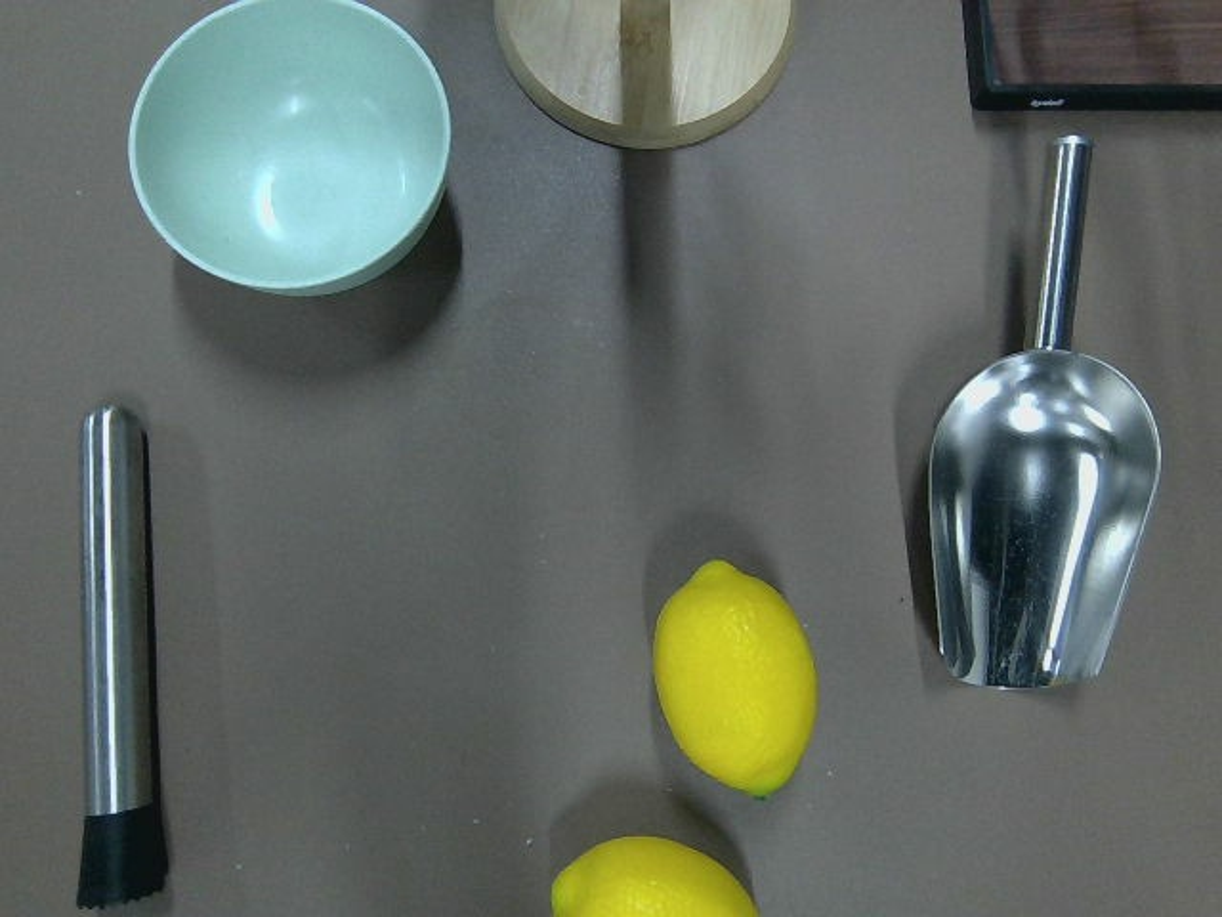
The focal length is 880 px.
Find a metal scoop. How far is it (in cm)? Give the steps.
Position in the image: (1045, 457)
Edge pixels: (962, 391), (1159, 449)
Apparent span = sqrt((1159 - 962)^2 + (449 - 391)^2) = 205 px
Real span: about 8.7 cm
Depth = focal length * real span / apparent span = 880 * 8.7 / 205 = 37.3 cm
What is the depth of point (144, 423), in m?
0.406
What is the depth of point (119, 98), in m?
0.432
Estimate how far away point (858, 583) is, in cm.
40.1
